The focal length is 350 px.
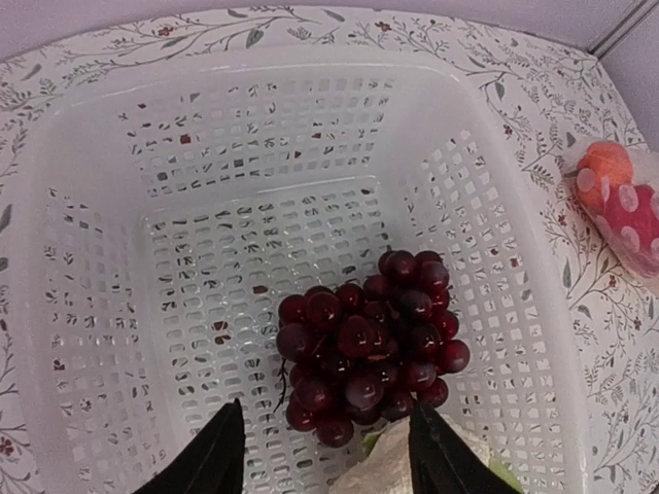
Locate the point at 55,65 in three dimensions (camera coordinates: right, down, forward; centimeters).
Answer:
(-27.8, -18.2, 25.3)

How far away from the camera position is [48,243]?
13.1 centimetres

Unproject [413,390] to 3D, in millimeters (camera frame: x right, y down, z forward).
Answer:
(49, 84, 183)

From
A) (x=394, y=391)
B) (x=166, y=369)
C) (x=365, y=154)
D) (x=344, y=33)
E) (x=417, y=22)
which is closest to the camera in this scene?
(x=394, y=391)

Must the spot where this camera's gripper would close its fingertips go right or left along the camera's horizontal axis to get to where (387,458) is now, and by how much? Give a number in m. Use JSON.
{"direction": "right", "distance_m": 0.030}

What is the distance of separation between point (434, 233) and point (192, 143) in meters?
0.169

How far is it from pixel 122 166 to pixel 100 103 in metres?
0.047

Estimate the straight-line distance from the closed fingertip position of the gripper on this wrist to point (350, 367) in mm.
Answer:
81

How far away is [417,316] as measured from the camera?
19.6 cm

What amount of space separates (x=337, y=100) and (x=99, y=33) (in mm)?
292

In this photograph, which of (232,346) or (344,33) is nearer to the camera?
(232,346)

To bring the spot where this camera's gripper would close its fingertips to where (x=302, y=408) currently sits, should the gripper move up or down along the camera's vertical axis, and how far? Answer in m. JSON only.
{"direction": "down", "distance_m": 0.037}

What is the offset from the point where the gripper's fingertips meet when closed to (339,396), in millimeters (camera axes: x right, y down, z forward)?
(7, 30, 81)

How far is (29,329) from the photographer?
10.8 cm

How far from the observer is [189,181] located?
0.222 metres

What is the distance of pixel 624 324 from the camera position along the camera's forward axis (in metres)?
0.300

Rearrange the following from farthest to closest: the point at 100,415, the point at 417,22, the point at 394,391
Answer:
1. the point at 417,22
2. the point at 394,391
3. the point at 100,415

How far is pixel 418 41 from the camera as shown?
34.9 cm

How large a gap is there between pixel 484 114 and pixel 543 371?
0.154 m

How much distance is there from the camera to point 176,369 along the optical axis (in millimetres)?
206

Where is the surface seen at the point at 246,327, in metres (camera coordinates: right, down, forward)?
(-0.053, 0.057, 0.225)

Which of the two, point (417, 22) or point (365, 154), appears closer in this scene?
point (365, 154)

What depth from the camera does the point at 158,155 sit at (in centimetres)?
19.4

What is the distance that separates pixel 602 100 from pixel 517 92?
0.238m

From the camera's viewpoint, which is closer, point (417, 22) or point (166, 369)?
point (166, 369)

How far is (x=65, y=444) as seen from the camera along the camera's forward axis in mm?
103

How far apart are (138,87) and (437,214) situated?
7.83 inches
